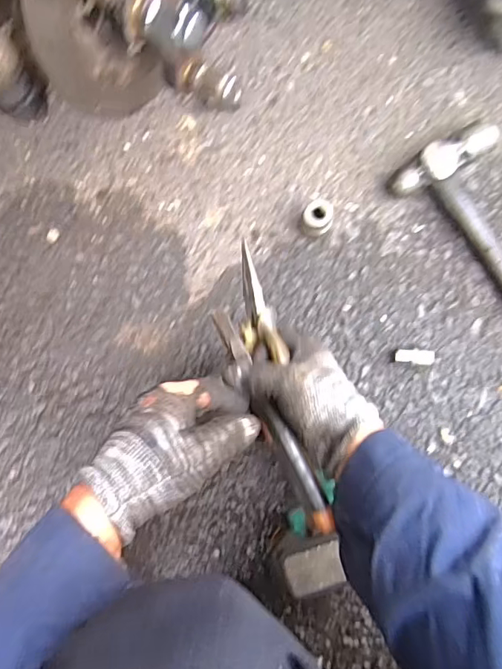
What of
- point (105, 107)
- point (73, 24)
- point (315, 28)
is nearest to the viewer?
point (73, 24)

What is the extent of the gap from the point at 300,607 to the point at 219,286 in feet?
1.213

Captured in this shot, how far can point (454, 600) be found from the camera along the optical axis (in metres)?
0.264

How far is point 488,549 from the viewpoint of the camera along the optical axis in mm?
273

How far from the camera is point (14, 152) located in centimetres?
60.8

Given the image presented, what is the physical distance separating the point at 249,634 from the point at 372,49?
0.639 meters

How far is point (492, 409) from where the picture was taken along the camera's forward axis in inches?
21.49

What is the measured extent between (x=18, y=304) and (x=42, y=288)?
34 millimetres

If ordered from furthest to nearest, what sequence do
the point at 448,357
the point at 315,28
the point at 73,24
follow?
the point at 315,28, the point at 448,357, the point at 73,24

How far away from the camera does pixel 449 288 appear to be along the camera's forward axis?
563 mm

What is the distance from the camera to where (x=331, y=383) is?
365mm

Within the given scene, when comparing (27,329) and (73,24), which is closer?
(73,24)

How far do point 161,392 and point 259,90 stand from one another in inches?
17.43

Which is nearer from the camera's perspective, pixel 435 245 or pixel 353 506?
pixel 353 506

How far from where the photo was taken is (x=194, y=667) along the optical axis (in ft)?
0.613

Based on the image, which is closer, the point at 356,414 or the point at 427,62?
the point at 356,414

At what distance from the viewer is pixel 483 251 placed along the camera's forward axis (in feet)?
1.793

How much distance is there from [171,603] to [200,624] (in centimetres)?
2.1

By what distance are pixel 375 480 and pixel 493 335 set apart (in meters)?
0.316

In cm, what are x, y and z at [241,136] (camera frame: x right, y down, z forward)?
(-1.1, -24.4, 59.7)

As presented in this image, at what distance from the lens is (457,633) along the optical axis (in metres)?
0.259

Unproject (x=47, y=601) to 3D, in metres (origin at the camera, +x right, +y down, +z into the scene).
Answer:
(-0.108, 0.142, 0.258)

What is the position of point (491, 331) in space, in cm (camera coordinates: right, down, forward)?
(27.4, -0.4, 55.5)
